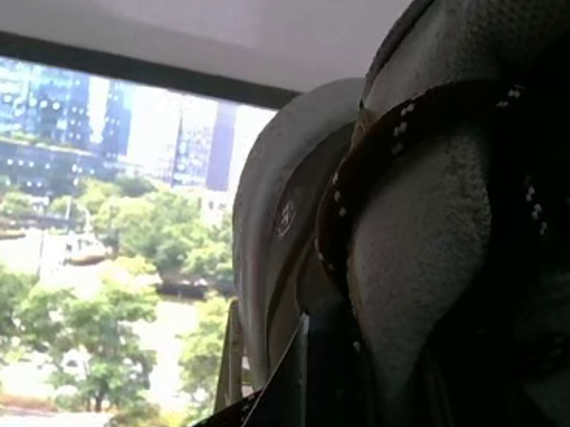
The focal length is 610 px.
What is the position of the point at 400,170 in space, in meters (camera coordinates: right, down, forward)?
(0.013, -0.005, 0.070)

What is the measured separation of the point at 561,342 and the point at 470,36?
0.128 feet

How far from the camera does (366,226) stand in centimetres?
7.3

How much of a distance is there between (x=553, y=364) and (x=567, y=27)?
0.040m

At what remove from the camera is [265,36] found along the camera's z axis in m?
0.784

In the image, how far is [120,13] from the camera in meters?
0.766

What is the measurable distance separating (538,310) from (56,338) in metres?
0.837

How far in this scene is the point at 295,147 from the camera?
15.5 cm

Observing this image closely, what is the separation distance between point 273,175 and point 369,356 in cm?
8.8

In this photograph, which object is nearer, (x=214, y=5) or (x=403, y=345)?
(x=403, y=345)

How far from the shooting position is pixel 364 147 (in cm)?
7.2

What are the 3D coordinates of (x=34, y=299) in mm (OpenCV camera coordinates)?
(-332, 115, 823)

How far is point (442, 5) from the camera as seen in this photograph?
74 millimetres

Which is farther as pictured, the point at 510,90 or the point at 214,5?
the point at 214,5

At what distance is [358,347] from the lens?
71 mm

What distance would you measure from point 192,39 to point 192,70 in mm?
37

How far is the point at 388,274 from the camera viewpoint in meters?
0.068

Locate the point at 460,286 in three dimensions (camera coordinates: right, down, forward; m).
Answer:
(0.019, 0.008, 0.067)

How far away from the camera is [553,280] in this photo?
7.4cm

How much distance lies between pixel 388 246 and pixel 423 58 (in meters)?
0.023
